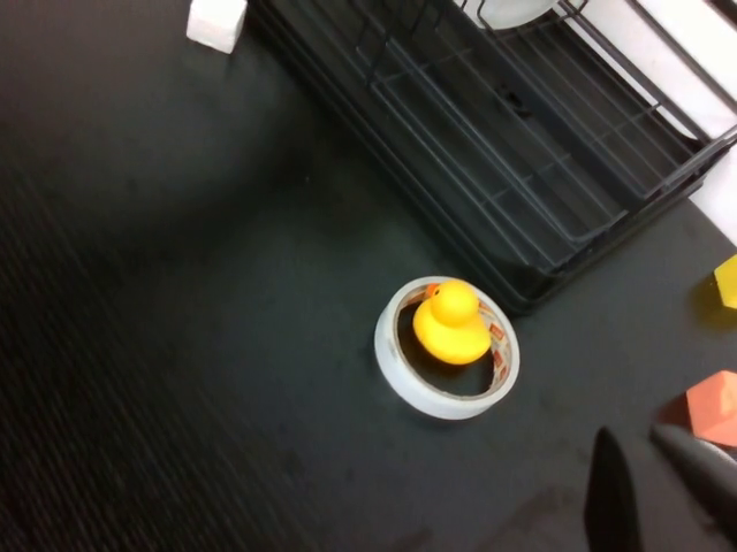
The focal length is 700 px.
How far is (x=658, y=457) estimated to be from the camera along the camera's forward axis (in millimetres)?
102

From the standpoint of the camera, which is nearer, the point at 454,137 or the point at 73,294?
the point at 73,294

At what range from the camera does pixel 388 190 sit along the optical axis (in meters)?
0.539

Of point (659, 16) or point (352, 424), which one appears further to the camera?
point (659, 16)

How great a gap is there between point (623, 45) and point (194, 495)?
2.056 feet

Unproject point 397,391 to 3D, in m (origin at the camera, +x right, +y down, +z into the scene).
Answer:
(0.020, 0.065, 0.453)

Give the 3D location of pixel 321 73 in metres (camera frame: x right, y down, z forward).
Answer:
(-0.035, -0.174, 0.556)

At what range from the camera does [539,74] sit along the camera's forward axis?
68.2 cm

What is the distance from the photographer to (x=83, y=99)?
1.545 feet

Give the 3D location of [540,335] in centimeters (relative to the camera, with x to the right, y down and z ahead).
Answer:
(13.2, 3.3, 52.8)

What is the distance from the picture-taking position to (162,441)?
38.3cm

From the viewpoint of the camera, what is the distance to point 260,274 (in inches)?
18.06

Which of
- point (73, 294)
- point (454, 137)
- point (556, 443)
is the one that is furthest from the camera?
point (454, 137)

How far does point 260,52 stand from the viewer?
55.6 cm

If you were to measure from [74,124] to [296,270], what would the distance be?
6.77 inches

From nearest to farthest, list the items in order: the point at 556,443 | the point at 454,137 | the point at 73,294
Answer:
the point at 73,294, the point at 556,443, the point at 454,137

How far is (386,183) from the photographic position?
0.542 metres

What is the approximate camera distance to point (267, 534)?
38.1 centimetres

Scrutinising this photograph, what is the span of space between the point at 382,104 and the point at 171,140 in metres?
0.170

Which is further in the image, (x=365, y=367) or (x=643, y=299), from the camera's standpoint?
(x=643, y=299)

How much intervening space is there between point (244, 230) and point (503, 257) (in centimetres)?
19.6

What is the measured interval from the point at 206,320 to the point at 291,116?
7.54 inches

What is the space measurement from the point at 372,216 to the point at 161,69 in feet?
0.609
